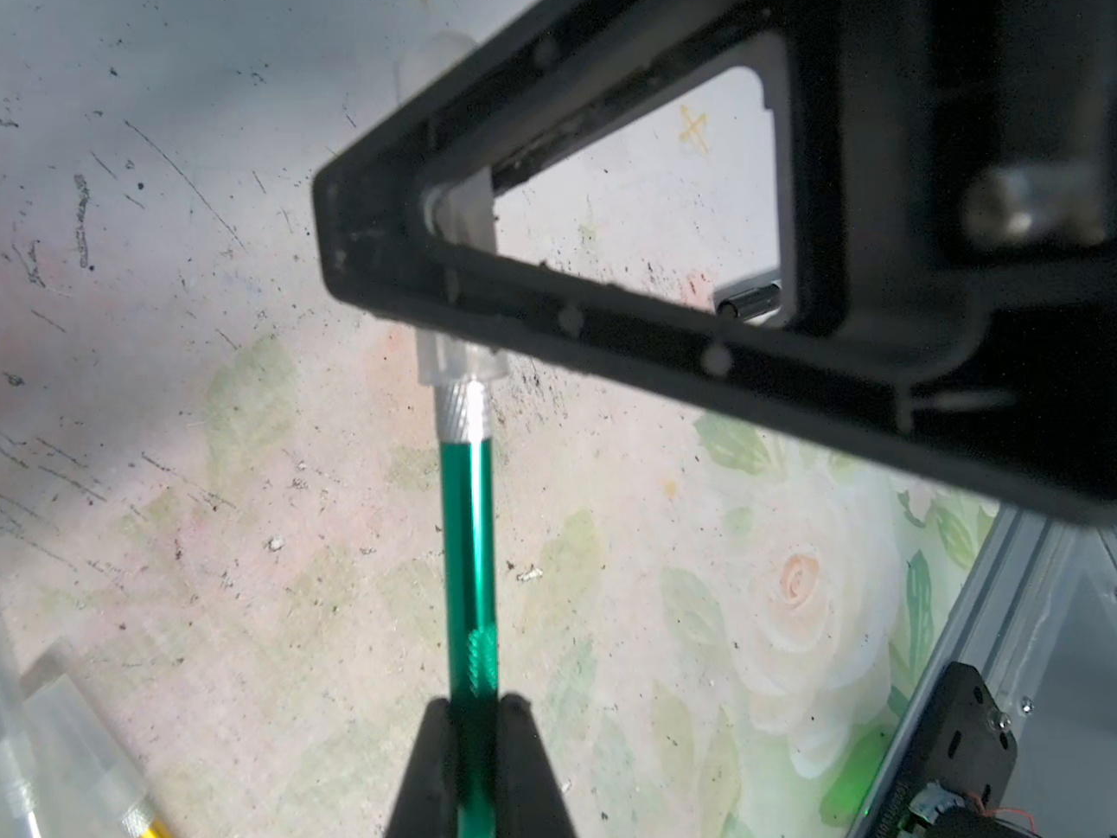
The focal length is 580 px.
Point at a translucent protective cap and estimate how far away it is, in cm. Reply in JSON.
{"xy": [87, 756], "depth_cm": 16.1}
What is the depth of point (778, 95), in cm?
6.1
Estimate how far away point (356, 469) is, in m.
0.202
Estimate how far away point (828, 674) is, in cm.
29.8
